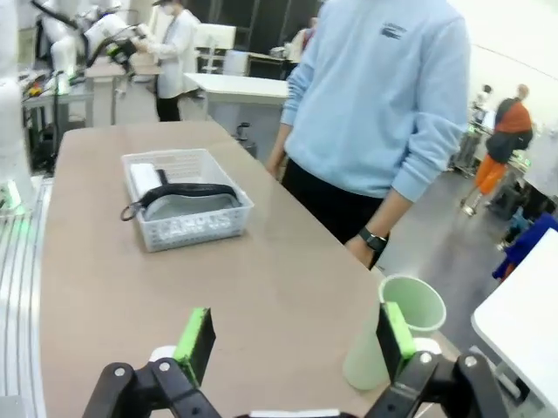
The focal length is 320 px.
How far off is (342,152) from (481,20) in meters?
5.464

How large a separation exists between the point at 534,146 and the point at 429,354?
12.693 ft

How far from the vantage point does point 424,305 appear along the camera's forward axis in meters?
0.355

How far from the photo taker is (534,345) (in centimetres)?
48.1

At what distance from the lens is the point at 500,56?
3736 mm

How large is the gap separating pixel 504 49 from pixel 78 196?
18.933 ft

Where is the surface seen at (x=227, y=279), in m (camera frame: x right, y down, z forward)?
(-0.089, 0.106, 0.518)

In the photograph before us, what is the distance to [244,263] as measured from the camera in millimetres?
562

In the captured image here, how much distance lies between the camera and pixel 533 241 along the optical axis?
161.4cm

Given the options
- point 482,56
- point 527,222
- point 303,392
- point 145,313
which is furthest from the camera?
point 482,56

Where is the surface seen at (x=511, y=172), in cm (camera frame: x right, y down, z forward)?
(325.7, -61.5, 353.7)

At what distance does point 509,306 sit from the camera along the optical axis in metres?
0.583

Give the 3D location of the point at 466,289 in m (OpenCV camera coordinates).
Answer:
(1.398, 0.546, 2.011)

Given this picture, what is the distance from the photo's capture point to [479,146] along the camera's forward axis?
4541 mm

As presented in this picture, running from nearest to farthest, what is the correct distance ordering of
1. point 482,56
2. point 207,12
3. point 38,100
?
point 38,100, point 482,56, point 207,12

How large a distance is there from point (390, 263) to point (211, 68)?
435.0 cm

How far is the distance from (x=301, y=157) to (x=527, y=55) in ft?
17.160

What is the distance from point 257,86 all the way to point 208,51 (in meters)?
3.431

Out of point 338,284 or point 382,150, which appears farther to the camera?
point 382,150

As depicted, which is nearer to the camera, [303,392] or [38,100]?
[303,392]

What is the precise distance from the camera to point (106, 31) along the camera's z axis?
79.5cm

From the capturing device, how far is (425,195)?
3316 millimetres

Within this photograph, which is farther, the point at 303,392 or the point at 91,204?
the point at 91,204
